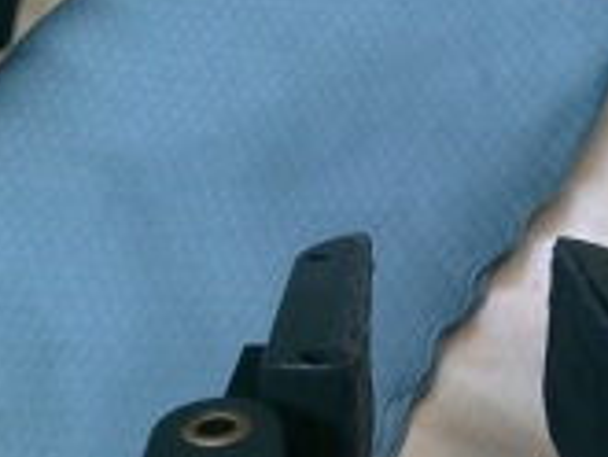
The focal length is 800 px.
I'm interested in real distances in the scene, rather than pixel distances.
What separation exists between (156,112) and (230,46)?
0.023 metres

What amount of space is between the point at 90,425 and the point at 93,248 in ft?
0.124

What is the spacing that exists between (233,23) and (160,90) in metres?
0.023

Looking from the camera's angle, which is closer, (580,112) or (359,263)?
(359,263)

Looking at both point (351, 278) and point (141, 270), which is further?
point (141, 270)

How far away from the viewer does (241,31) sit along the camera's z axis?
190mm

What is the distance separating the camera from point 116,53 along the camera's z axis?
0.197m

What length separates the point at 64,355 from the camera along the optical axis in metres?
0.160

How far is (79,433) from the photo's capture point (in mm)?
151

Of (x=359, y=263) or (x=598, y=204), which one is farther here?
(x=598, y=204)

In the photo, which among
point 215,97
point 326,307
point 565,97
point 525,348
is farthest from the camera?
point 215,97

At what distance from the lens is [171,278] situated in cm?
16.1

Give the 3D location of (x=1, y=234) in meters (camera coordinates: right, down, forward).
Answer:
(-0.064, 0.002, 0.180)

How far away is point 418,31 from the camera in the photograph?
17.5 cm

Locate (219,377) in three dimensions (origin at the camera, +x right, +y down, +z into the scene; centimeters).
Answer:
(-1.5, 2.7, 14.7)

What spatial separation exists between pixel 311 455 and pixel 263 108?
113 mm

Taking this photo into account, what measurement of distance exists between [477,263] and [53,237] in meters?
0.090

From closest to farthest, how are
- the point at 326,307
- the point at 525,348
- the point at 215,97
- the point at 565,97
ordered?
the point at 326,307 → the point at 525,348 → the point at 565,97 → the point at 215,97

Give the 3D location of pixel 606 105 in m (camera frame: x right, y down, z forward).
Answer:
(0.058, -0.024, 0.150)

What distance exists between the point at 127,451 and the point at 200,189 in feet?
0.179

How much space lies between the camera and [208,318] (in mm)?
154

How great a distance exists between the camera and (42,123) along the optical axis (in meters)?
0.192

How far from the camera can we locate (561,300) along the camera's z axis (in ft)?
0.296
